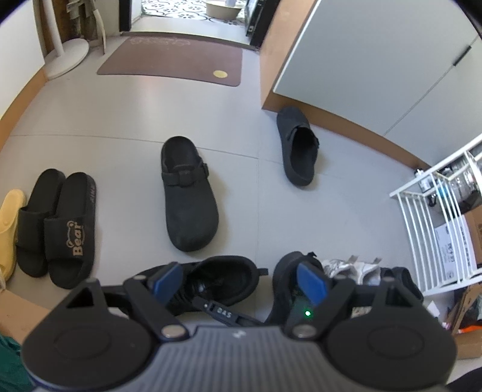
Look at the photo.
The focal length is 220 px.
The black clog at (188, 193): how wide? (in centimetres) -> About 10.4 cm.
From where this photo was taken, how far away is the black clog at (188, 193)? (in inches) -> About 17.2 in.
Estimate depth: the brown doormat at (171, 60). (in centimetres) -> About 70.0 cm.
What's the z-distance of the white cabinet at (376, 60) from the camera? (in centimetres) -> About 42.8 cm.
